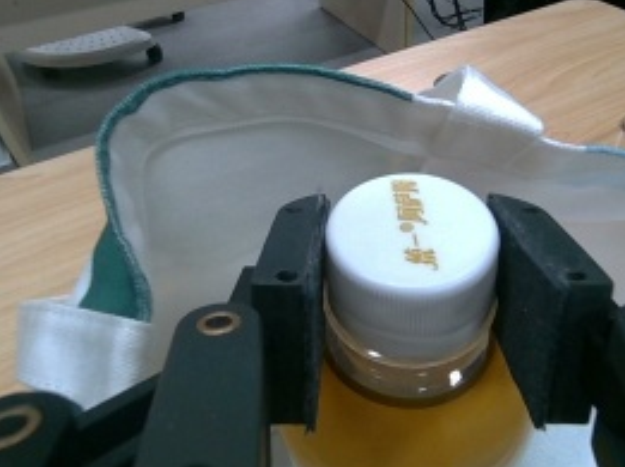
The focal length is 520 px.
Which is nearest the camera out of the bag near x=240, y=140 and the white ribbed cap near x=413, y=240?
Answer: The white ribbed cap.
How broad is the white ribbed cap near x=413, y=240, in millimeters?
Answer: 27 millimeters.
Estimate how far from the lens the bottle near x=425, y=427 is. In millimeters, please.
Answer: 82 millimeters.
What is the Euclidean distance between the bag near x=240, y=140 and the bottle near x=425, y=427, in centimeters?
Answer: 10.5 centimeters.
